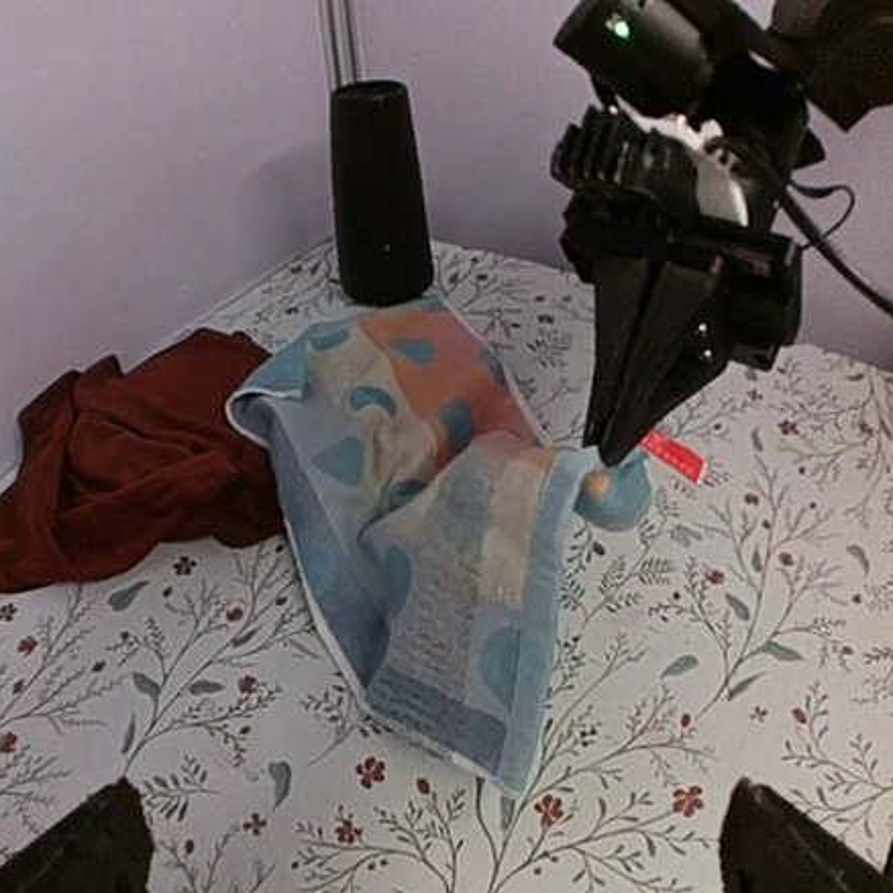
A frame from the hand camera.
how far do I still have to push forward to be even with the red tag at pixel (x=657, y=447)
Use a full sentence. Along where the gripper points, the separation between its tips and the red tag at pixel (x=657, y=447) is 8 in.
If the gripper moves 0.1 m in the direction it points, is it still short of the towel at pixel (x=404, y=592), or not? yep
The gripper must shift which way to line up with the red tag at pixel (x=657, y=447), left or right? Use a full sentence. Relative to my fingers, the red tag at pixel (x=657, y=447) is on my right.
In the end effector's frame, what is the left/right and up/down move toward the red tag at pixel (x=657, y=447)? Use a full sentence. In the tool frame, pointing the fingers straight at the red tag at pixel (x=657, y=447) calls for a shift of 4 in to the right and 1 in down.
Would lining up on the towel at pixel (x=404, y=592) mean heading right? nope
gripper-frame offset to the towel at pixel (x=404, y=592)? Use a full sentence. In the gripper's frame, the offset from the fingertips to the towel at pixel (x=404, y=592) is 1 in to the left, 5 in down and 9 in forward.
